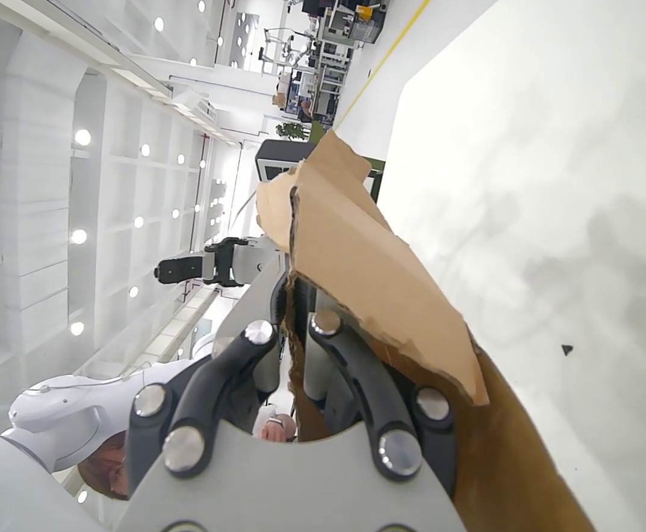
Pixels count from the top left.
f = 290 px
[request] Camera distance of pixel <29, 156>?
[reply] 3.13 m
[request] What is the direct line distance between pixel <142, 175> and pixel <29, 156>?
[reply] 1.74 m
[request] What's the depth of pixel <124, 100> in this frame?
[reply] 4.06 m
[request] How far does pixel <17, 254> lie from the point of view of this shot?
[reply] 3.23 m
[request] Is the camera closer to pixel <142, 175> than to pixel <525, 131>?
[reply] No
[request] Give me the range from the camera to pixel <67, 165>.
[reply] 3.63 m
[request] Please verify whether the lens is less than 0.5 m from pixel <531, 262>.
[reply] Yes
